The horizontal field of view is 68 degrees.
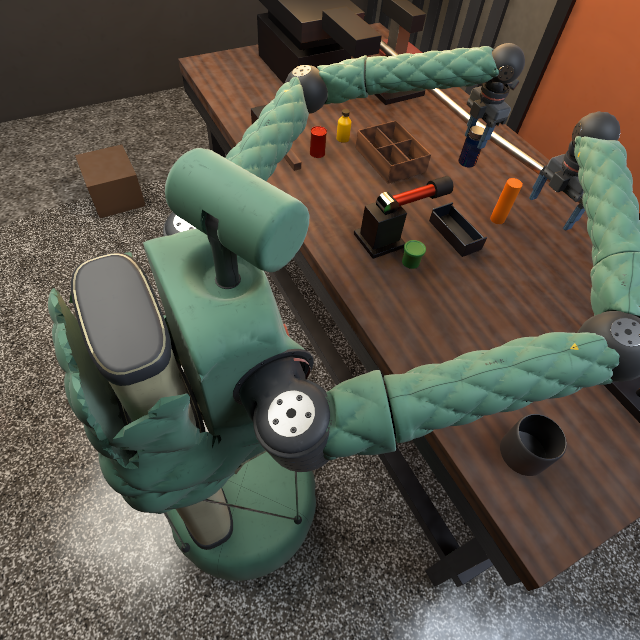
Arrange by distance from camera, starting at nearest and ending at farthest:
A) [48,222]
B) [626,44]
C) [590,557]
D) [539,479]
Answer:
1. [539,479]
2. [590,557]
3. [626,44]
4. [48,222]

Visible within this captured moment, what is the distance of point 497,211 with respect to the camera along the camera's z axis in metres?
1.554

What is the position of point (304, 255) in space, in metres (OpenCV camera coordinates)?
(-0.049, -0.206, 1.521)

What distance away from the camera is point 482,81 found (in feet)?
3.827

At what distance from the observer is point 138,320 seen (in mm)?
730

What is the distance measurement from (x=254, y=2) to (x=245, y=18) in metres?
0.118

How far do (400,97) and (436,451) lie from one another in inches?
58.63

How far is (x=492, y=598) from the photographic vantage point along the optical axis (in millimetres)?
1694

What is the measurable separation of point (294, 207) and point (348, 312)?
28.12 inches

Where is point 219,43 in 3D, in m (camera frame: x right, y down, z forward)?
(-0.723, -1.988, 3.429)

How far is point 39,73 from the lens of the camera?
304.4 centimetres

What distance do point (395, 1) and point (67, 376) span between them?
1.817m

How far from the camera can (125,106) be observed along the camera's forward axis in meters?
3.345

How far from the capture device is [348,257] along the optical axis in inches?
57.40

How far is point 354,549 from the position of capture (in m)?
1.762

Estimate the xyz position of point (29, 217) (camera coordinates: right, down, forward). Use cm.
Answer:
(-161.9, -57.1, 265.8)

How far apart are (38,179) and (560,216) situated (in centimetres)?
282.4

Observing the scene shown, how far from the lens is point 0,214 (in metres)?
2.659

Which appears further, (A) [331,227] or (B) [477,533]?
(A) [331,227]

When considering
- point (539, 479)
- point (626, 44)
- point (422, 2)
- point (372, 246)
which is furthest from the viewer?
point (422, 2)

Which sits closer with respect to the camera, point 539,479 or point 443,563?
point 539,479

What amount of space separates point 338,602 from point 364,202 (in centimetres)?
138.3
